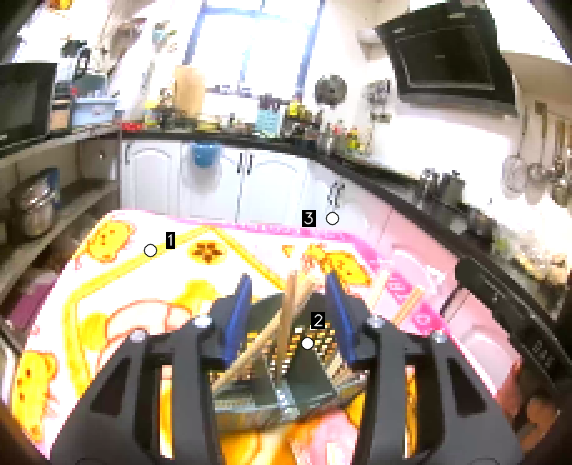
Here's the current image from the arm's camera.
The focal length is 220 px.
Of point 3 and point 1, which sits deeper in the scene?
Point 3
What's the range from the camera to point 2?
0.194 m
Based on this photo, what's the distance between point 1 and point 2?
0.382 m
